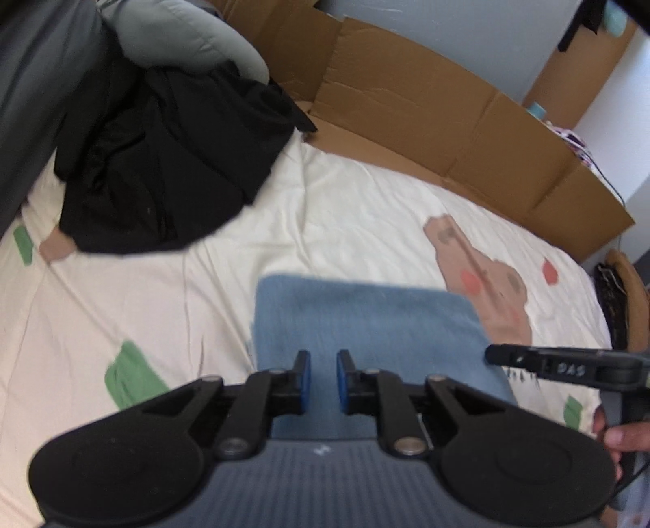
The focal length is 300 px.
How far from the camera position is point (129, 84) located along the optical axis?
0.235 m

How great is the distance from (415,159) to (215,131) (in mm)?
422

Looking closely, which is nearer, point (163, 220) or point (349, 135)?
point (163, 220)

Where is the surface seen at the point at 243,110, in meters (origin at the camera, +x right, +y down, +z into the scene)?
(-0.085, -0.181, 0.277)

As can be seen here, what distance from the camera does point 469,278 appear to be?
1.195 feet

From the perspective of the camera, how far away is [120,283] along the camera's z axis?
0.216 m

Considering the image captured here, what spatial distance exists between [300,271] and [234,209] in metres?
0.091

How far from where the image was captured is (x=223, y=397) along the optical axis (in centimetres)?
8.3

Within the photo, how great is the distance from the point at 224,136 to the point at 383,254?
0.218 m

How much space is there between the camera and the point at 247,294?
25.6 centimetres

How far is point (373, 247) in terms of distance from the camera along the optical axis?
0.339 metres

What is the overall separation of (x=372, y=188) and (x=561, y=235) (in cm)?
46.8

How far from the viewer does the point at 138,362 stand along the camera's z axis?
0.616 ft

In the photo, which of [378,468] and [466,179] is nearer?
[378,468]

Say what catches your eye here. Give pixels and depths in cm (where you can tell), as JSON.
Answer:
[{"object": "cream bed sheet", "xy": [325, 211], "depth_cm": 34.8}, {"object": "folded blue garment", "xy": [365, 320]}, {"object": "cardboard", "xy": [427, 109], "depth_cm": 46.5}]

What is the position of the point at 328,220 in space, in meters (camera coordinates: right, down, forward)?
(0.007, -0.067, 0.341)

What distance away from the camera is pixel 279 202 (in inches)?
12.45

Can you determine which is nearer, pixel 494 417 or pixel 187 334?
pixel 494 417
